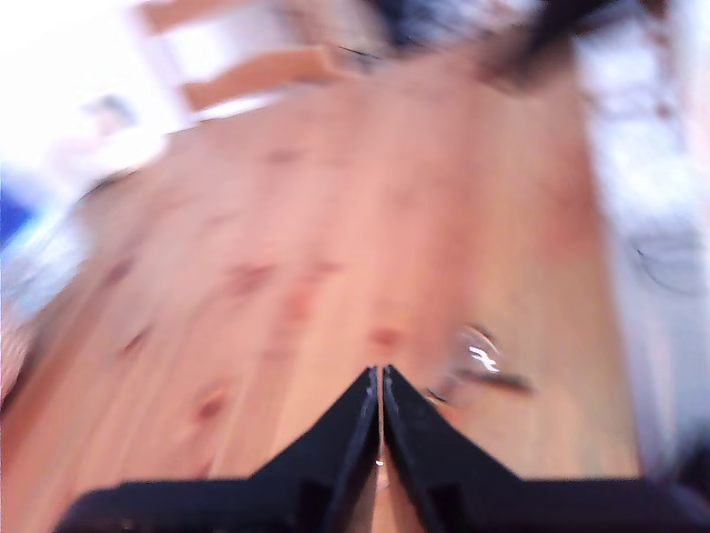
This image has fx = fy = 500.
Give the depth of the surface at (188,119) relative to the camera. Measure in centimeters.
It's 90.8 cm away.
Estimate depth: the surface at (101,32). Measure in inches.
It's 31.3 in away.
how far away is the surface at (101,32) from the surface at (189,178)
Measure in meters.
My estimate is 0.335 m.
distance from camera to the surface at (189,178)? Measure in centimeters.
About 67.1 cm.
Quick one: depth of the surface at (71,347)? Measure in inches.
About 20.8 in.
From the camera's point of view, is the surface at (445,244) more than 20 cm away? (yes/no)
yes
